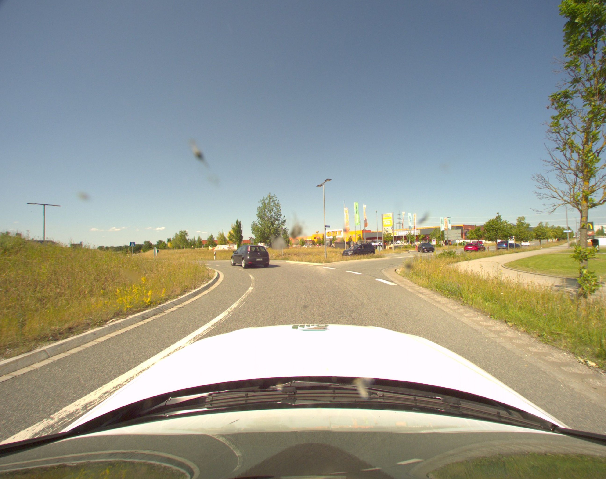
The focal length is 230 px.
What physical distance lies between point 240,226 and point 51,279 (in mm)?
42743

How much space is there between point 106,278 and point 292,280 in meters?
6.06

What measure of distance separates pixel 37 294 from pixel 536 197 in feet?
33.3

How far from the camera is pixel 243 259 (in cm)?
1443

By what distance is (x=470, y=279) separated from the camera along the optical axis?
7454 mm

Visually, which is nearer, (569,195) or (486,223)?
(569,195)

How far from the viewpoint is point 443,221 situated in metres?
74.2

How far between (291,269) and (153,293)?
26.2 ft

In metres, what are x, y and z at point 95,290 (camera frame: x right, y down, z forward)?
(-5.87, 1.43, 6.27)

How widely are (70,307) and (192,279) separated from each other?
3385mm

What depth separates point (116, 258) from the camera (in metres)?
9.56

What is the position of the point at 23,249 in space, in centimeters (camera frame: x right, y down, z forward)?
(-1091, 43, 870)

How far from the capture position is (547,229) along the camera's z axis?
57.2m

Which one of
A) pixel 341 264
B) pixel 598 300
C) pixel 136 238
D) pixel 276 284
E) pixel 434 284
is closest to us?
pixel 598 300

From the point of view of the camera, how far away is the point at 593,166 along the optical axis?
4.08 m

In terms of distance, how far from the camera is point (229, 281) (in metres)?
8.92

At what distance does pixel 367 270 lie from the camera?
12178 millimetres

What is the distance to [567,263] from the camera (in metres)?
12.7

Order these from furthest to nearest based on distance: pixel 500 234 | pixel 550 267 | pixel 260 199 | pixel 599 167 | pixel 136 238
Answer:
pixel 136 238 > pixel 260 199 > pixel 500 234 > pixel 550 267 > pixel 599 167

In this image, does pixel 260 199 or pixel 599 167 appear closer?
pixel 599 167

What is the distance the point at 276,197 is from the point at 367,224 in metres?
18.5

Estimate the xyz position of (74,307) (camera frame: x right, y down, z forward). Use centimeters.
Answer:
(-468, 137, 457)

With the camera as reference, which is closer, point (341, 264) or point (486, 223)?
point (341, 264)
